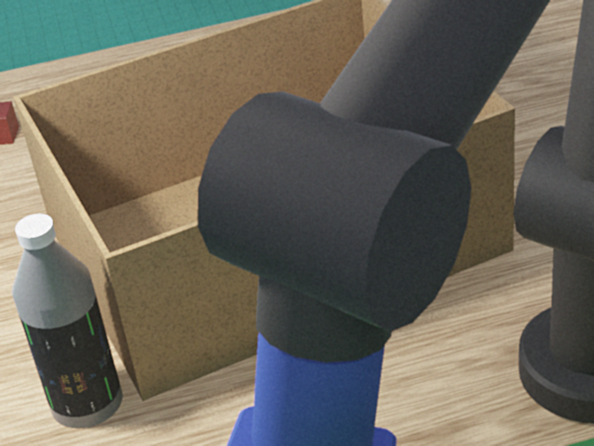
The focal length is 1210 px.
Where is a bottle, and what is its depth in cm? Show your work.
Location: (64, 328)
Opposite edges: (24, 332), (99, 309)
Span in the image = √((99 - 24)² + (332 - 309)²) = 78 px
Real span ≈ 6.6 cm
Distance from the camera = focal length · real span / span in the image = 1210 · 6.6 / 78 = 102.4 cm
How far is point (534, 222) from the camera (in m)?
0.952
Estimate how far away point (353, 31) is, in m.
1.360
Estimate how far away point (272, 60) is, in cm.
133.4
